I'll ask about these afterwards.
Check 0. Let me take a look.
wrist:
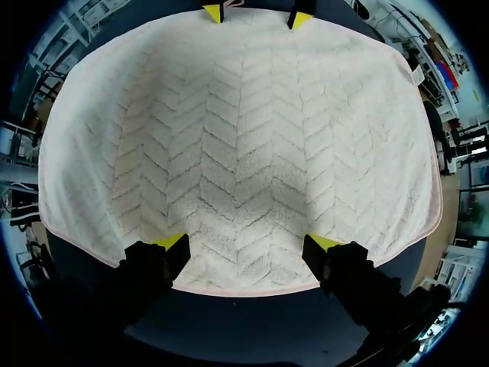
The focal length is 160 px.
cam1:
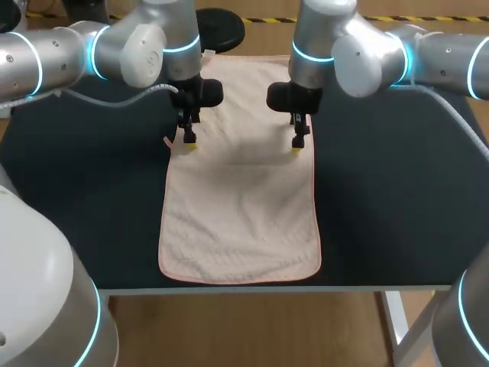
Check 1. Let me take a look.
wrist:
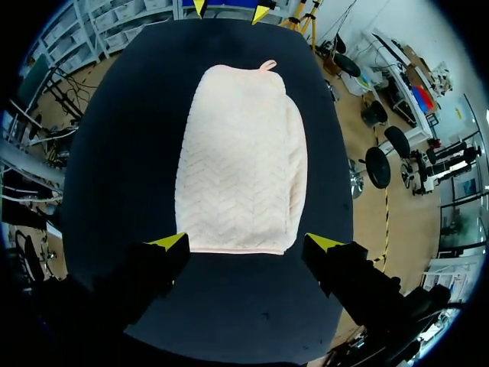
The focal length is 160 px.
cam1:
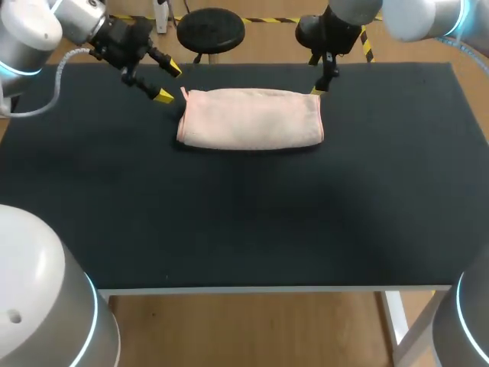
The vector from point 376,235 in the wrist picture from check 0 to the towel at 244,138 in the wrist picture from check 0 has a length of 5.7 inches.
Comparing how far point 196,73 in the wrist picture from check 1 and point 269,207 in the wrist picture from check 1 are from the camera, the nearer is point 269,207 in the wrist picture from check 1.
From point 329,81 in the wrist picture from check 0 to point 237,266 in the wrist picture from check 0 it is 7.0 inches.
